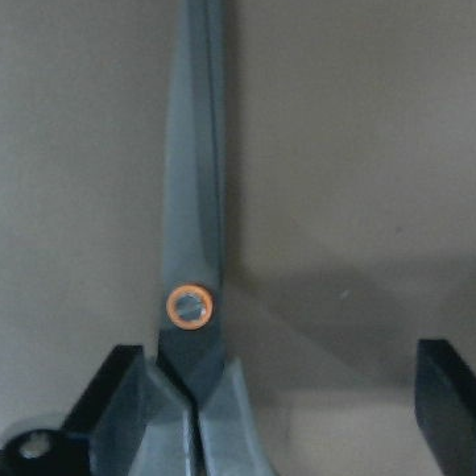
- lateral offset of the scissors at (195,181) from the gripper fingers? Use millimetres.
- left 21 mm
